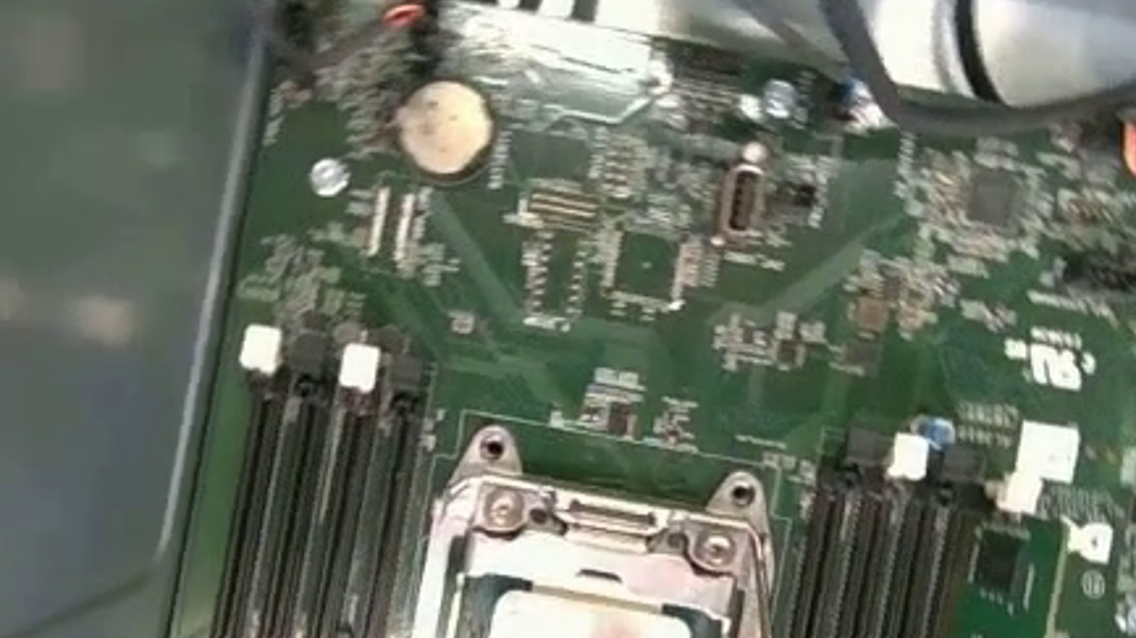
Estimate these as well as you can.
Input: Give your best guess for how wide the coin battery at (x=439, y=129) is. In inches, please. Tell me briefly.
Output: Something like 0.8 in.
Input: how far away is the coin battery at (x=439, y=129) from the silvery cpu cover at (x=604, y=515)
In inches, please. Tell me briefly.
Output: Looks like 3.5 in.
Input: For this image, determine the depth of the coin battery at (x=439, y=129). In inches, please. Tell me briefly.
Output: Approximately 8.8 in.
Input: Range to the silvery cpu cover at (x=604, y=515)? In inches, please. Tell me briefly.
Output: Around 8.8 in.
